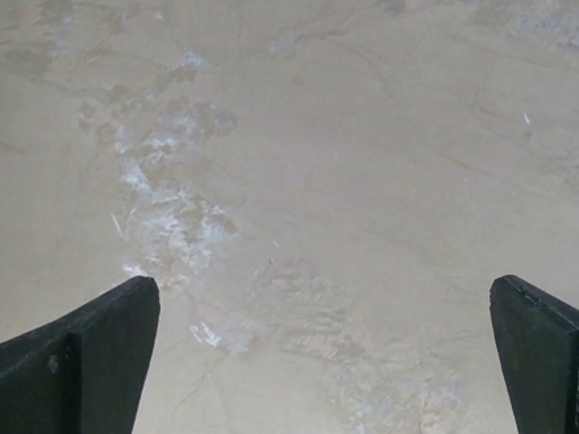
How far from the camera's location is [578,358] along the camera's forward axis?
9.6 centimetres

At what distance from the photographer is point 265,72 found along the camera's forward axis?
0.444 m

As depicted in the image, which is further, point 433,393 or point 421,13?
point 421,13

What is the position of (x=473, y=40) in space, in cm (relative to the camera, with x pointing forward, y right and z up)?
(42.4, 14.0, 13.4)

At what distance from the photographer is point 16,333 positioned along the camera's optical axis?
0.445 meters

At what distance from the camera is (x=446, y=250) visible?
1.334 feet

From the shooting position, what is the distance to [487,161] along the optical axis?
1.348 feet

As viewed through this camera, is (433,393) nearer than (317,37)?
Yes

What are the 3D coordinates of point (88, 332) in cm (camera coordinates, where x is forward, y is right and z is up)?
(10.6, -3.7, -2.1)

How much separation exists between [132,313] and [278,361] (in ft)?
0.973

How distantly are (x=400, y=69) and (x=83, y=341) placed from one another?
1.221ft

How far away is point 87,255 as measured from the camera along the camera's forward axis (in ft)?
1.459

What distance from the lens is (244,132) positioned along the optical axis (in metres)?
0.440

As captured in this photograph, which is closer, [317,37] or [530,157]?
[530,157]

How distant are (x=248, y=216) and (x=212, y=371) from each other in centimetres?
11.7

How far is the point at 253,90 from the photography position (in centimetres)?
44.3

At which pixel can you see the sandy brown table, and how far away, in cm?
(353,100), 43.1 cm

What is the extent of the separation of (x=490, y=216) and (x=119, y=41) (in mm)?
320
